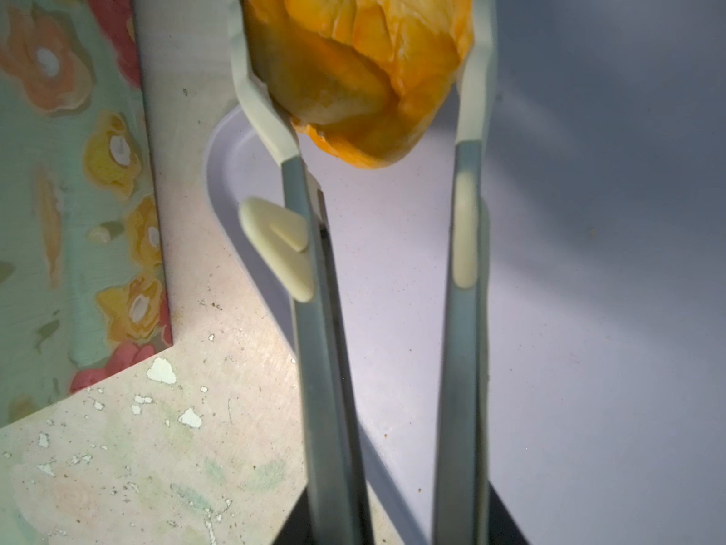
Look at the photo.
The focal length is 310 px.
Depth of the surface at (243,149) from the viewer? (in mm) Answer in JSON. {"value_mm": 173}
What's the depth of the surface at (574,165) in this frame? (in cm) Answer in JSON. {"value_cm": 13.7}
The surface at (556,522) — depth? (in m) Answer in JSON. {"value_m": 0.166}
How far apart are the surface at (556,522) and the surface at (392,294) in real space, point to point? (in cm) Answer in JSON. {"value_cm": 16.0}
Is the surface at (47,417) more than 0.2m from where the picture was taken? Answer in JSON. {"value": true}
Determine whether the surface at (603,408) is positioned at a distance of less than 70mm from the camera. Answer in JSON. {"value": false}
